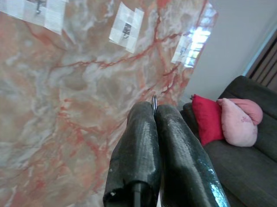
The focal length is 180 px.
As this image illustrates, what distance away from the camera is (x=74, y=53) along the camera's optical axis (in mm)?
388

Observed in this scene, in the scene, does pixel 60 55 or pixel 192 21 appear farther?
pixel 192 21

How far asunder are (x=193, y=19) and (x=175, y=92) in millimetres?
310

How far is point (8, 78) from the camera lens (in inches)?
12.77

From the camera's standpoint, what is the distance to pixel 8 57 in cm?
30.9

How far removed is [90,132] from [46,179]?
0.181 m

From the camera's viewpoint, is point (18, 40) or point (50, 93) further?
point (50, 93)

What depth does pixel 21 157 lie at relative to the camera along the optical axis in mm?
416

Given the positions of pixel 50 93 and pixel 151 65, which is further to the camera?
pixel 151 65

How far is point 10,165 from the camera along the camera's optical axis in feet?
1.347

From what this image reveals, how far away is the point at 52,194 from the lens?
1.818 feet

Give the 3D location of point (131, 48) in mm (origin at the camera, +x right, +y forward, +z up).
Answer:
(-17, 492, 145)

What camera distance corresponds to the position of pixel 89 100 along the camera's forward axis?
0.478 metres

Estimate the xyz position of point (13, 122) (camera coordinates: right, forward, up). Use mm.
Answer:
(-260, 367, -46)

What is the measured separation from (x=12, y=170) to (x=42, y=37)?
1.074 ft

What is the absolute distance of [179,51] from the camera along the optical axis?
2.210 feet

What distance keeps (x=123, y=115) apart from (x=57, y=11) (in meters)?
0.371
